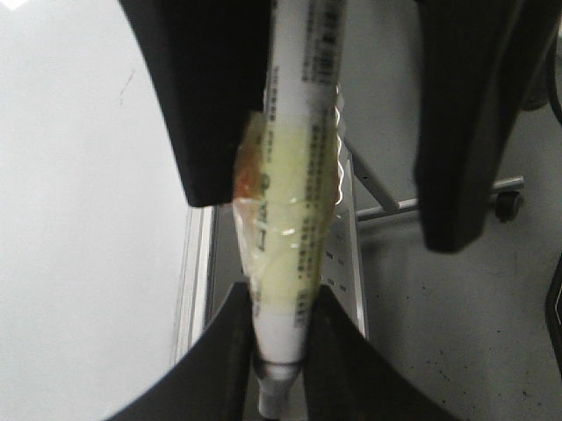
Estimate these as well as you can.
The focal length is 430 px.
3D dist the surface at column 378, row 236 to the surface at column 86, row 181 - 93 cm
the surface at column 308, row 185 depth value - 9 cm
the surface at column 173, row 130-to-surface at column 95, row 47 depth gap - 25 cm
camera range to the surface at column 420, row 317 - 101 cm
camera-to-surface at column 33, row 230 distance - 28 cm
